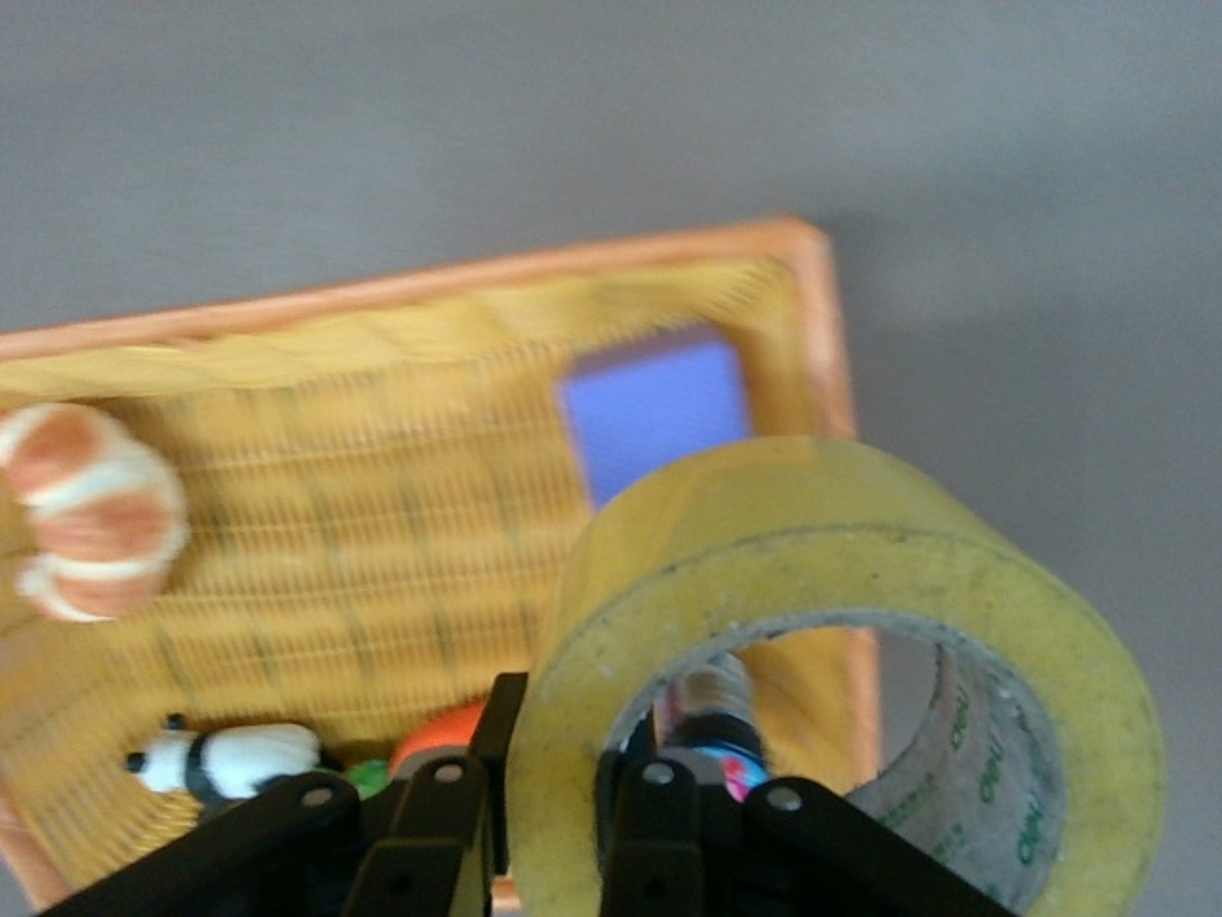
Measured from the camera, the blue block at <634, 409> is 10 inches away.
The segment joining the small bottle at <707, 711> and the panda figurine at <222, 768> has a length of 9 inches.
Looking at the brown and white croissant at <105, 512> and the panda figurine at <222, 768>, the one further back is the panda figurine.
